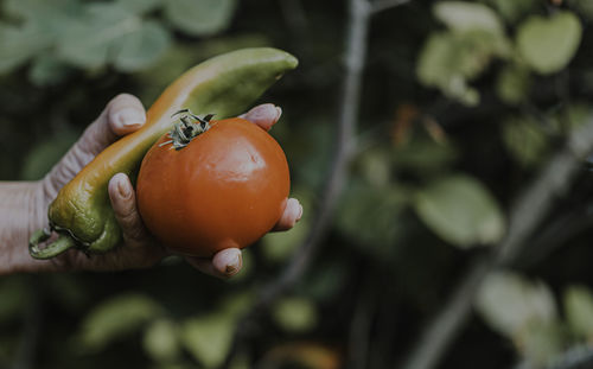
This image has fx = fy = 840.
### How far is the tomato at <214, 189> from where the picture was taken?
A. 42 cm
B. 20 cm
A

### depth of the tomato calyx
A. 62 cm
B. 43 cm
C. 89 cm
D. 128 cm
B

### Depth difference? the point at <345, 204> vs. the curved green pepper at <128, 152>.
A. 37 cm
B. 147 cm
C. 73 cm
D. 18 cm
A

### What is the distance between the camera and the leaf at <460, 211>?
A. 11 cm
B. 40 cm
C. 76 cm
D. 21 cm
C

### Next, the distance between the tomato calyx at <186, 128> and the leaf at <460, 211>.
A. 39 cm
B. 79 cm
A

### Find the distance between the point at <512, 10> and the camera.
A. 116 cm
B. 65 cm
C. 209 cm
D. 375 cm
B

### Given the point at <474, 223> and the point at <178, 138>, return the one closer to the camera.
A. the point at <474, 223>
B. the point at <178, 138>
B

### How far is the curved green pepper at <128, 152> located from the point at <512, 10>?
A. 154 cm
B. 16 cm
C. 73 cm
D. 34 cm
D

